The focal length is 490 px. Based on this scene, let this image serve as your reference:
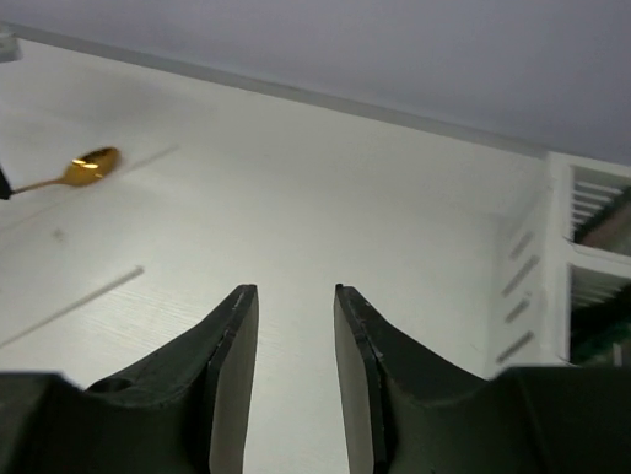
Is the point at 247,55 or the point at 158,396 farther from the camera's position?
the point at 247,55

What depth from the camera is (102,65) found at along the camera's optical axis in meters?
0.635

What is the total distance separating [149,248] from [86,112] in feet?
0.737

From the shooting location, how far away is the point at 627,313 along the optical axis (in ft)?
1.176

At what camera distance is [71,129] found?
58.1cm

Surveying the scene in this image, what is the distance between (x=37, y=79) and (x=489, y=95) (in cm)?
57.6

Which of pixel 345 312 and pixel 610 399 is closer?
pixel 610 399

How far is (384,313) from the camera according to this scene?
1.543ft

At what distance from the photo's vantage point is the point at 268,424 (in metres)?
0.421

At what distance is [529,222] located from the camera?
45.0 cm

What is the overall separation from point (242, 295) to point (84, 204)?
466mm

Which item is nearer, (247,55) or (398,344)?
(398,344)

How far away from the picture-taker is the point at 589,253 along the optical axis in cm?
35.5

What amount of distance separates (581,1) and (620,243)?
0.217 metres

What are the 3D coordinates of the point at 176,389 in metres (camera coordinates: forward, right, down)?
(0.069, -0.020, 0.022)

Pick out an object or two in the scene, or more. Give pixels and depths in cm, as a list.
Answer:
- white slotted holder [534,273]: 38.8 cm

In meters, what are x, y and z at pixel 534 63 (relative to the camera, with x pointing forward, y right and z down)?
(0.498, 0.224, -0.178)

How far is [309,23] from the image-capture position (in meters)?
0.542
